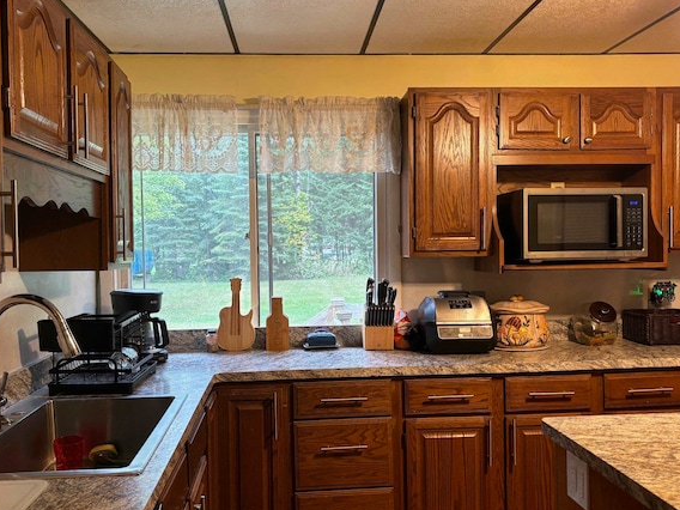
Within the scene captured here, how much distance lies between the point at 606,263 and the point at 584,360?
1.71ft

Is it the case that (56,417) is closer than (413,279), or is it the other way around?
(56,417)

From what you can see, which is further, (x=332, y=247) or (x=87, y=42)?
(x=332, y=247)

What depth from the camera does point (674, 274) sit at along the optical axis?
10.1 ft

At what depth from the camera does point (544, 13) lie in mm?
2479

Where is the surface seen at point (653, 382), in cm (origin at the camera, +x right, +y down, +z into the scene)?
(137, 56, 246)

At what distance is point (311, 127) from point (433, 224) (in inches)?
30.8

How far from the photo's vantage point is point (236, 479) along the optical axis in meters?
2.32

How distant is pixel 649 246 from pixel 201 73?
2.38 meters

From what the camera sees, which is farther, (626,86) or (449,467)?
(626,86)

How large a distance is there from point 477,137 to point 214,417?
1.73 metres

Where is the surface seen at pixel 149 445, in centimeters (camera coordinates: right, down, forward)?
(-50, 50, 143)

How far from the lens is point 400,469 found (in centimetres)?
238

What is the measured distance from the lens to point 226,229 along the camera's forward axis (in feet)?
9.55

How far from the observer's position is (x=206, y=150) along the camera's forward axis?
9.03 ft

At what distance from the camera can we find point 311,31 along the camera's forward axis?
8.57 feet

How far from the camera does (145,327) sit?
2.55 m

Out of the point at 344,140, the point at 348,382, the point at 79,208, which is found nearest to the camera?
the point at 79,208

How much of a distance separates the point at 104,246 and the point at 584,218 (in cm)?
208

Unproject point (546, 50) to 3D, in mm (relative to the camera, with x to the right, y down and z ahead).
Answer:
(1079, -1067, 2958)

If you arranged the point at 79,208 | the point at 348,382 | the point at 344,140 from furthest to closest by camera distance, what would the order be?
the point at 344,140
the point at 348,382
the point at 79,208

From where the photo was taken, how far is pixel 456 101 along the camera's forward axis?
2640 millimetres

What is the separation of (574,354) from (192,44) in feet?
7.68
